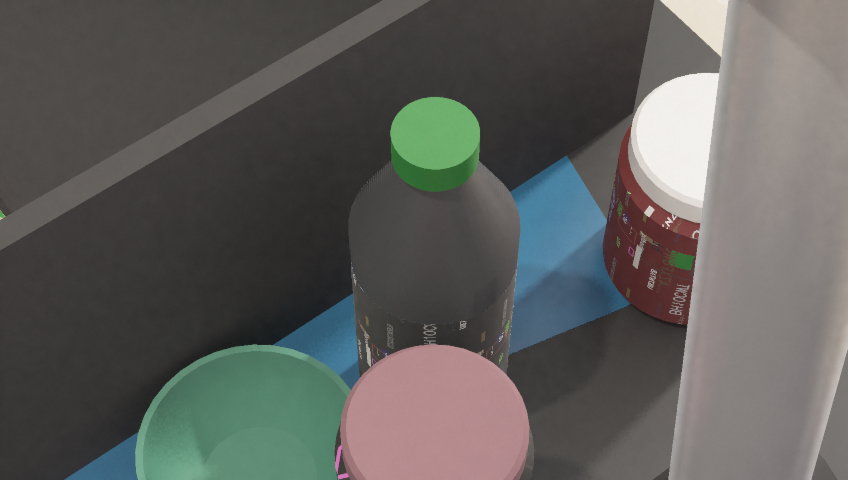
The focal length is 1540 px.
How far away does the spot at pixel (173, 324) sit from the point where this was shot? (Unit: m)
0.615
Which is closer: the bottle at (434, 242), the spot at pixel (736, 118)?
spot at pixel (736, 118)
What's the spatial distance between the bottle at (434, 242) and the spot at pixel (5, 19)? (Unit: m)
0.347
How far is the spot at pixel (3, 322) away from the spot at pixel (691, 250)? (Unit: m)
0.274
